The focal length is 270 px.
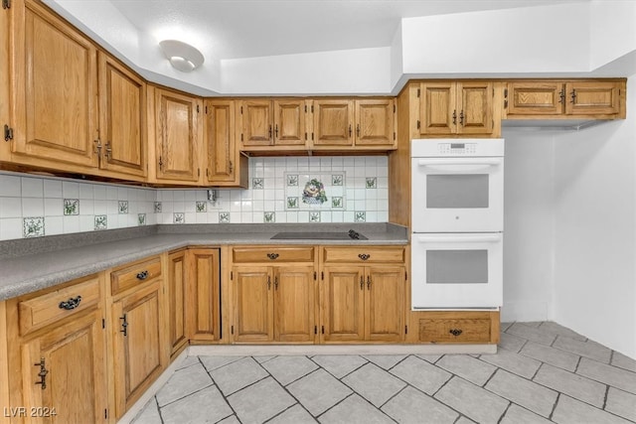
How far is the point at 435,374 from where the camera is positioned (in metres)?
1.79

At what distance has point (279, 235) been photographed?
230 centimetres

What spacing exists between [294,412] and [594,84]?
3023 mm

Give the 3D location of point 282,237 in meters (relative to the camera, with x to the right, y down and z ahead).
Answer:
(-0.29, 0.21, 2.17)

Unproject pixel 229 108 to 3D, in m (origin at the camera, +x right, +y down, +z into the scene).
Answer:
(-0.76, -0.88, 2.28)

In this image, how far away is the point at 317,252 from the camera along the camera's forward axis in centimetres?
205

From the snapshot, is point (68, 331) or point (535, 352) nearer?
point (68, 331)

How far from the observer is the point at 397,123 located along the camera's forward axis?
2.24m

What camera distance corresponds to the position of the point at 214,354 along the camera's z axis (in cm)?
206

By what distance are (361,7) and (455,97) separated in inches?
35.7

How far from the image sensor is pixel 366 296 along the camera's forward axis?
6.71ft

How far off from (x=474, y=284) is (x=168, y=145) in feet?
8.42

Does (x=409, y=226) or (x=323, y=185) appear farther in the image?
(x=323, y=185)

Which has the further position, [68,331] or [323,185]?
[323,185]

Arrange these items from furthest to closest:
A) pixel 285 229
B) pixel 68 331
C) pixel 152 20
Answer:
pixel 285 229, pixel 152 20, pixel 68 331

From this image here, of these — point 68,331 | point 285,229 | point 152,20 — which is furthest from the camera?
point 285,229

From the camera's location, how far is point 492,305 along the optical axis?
196 cm

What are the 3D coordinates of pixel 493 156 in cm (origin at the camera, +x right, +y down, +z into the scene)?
(127, -40, 192)

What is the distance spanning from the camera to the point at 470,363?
1.89 metres

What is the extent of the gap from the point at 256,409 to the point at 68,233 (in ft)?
5.21

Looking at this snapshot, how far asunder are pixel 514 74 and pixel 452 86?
0.42 metres

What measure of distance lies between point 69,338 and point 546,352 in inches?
116

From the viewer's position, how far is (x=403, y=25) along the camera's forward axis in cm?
185
